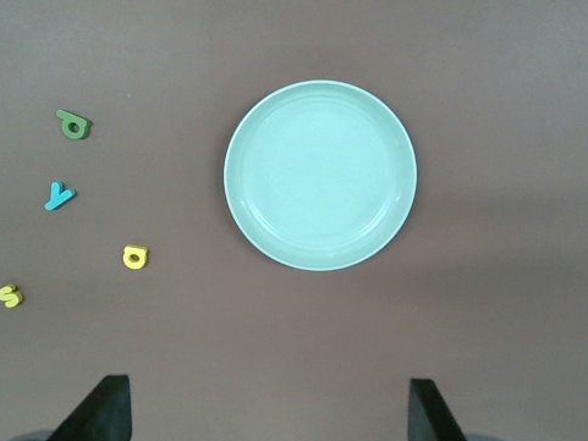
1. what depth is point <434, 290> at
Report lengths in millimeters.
Around 541 millimeters
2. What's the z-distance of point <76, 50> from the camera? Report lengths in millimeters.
Around 483 millimeters
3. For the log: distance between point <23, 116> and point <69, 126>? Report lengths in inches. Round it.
Around 2 inches
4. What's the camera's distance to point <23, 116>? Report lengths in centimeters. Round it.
Around 50 centimeters
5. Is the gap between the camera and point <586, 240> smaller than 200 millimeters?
No
